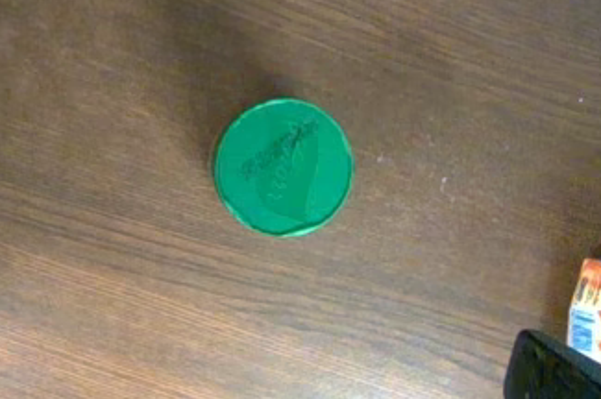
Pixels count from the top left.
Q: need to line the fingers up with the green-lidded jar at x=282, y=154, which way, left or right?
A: Right, no doubt.
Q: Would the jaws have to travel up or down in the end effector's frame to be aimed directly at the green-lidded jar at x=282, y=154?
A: You'd move down.
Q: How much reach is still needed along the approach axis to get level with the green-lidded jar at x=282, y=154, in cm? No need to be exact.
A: Estimated 19 cm.
